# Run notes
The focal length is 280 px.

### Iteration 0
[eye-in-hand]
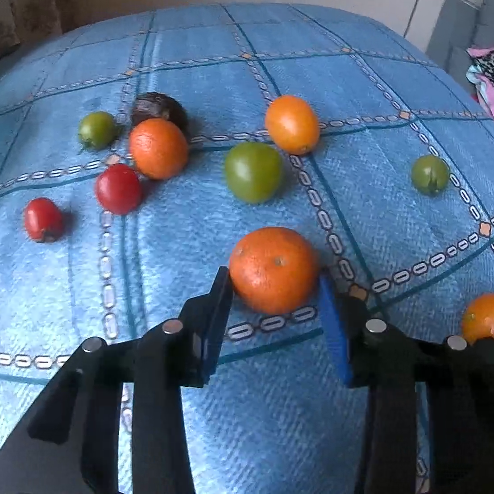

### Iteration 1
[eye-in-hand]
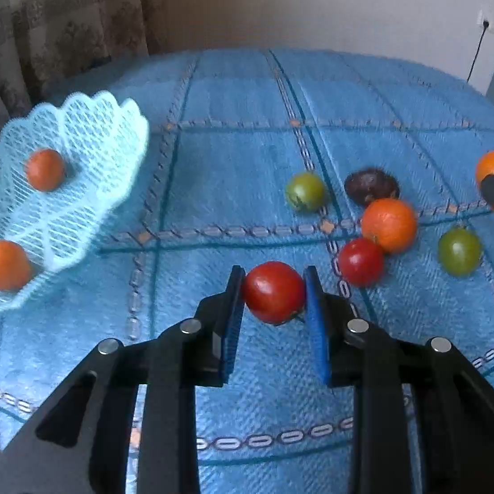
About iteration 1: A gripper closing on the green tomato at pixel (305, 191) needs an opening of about 3 centimeters.
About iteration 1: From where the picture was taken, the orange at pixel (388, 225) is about 16 centimeters away.
